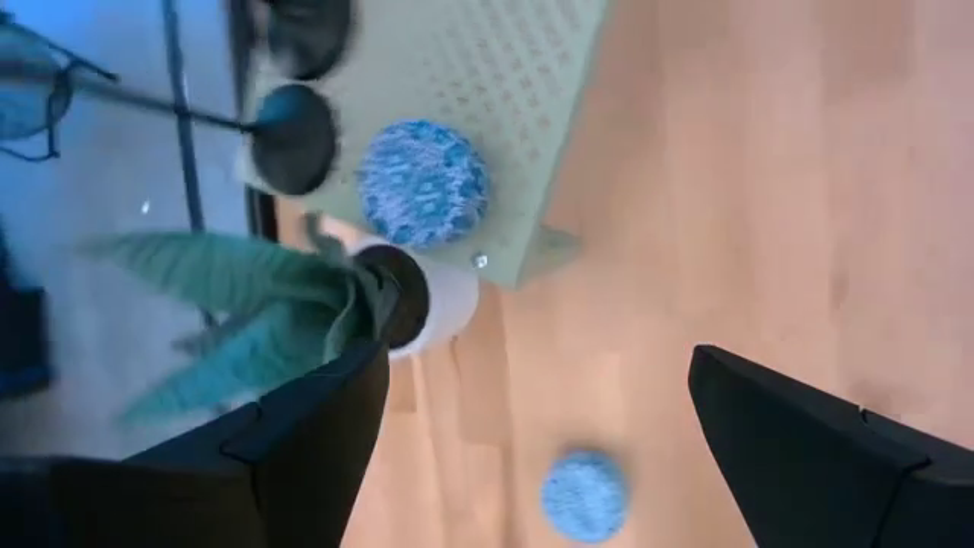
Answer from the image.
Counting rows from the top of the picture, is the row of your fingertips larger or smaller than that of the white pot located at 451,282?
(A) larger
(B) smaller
A

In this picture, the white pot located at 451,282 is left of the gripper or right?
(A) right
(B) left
B

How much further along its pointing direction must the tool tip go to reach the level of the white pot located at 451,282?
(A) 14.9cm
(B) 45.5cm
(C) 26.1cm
C

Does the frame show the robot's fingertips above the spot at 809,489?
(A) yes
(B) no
A

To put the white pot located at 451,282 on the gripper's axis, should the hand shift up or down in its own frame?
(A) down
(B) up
A

